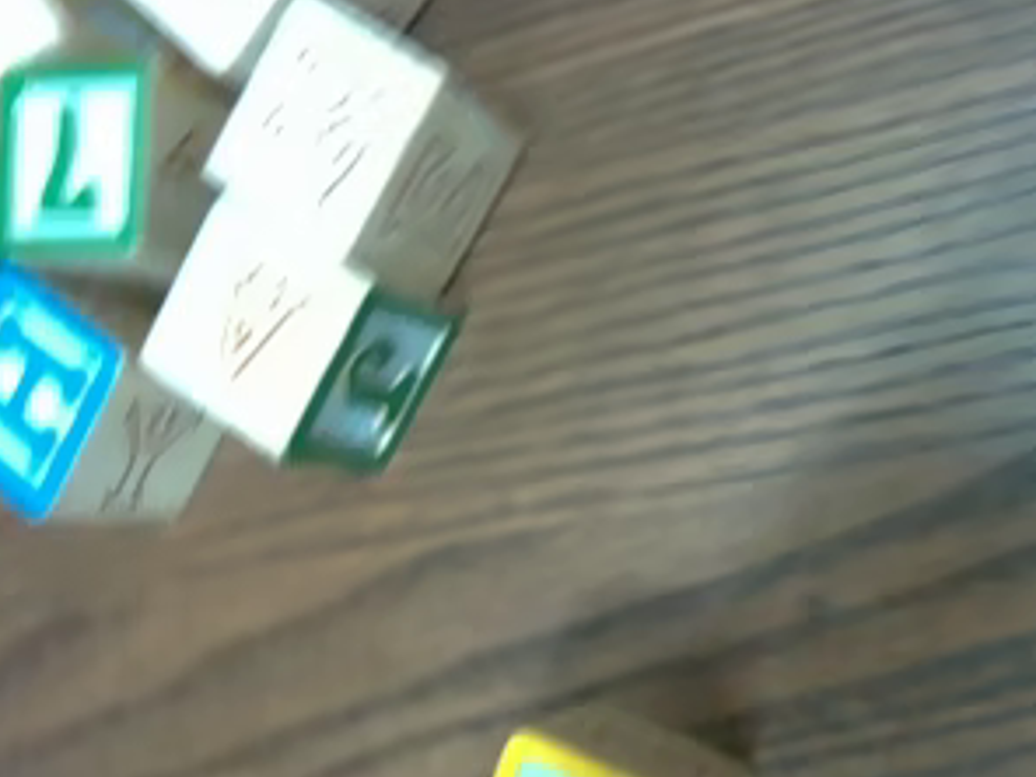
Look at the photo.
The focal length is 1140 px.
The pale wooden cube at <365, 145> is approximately 39 mm in width.
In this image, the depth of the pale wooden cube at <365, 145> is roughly 162 mm.
